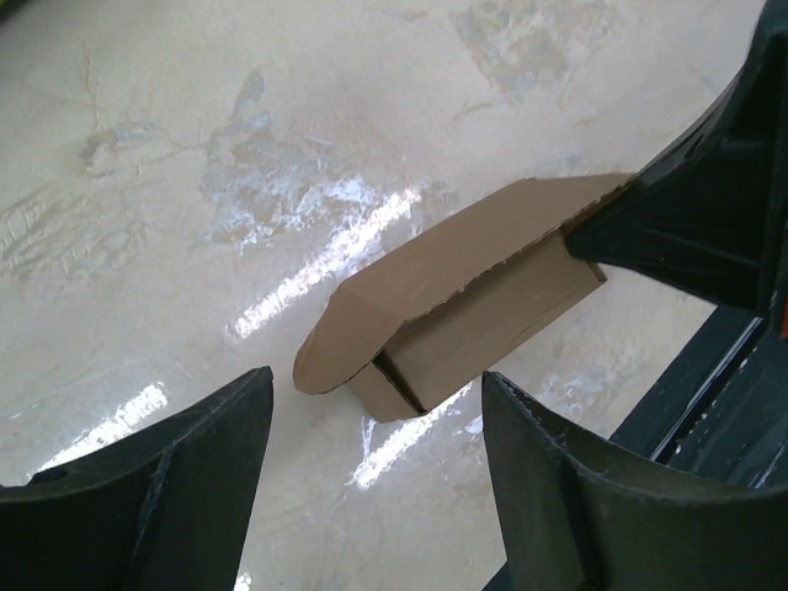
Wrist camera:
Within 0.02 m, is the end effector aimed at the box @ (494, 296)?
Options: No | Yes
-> No
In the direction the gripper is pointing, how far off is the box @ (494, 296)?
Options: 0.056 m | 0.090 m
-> 0.056 m
